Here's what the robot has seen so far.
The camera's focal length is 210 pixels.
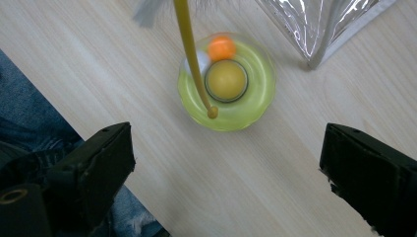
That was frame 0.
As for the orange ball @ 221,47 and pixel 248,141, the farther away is pixel 248,141.
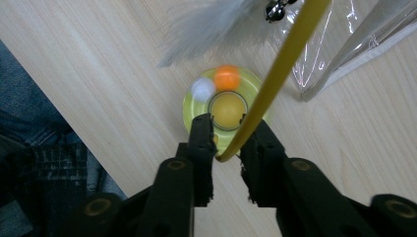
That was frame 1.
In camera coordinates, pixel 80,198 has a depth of 260 mm.
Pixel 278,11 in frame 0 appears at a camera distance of 232 mm.
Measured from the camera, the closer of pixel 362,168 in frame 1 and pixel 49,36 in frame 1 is pixel 49,36 in frame 1.
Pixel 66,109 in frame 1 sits 243 mm from the camera.
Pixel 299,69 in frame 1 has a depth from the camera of 254 mm.
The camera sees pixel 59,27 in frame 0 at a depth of 230 mm.
